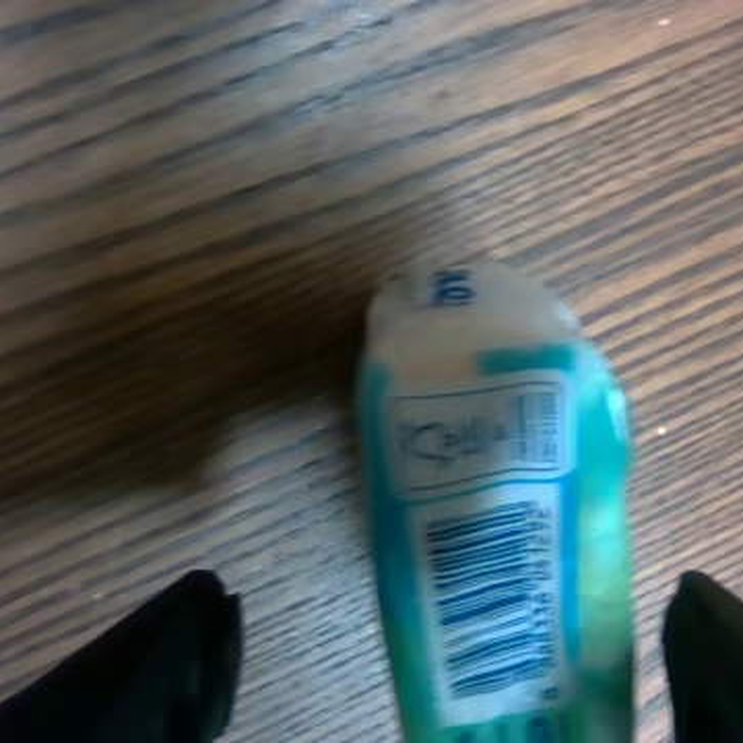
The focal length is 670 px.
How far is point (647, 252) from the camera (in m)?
0.121
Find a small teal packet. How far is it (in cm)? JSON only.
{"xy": [494, 422], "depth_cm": 6.8}
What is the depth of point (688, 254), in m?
0.123
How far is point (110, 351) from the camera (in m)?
0.105
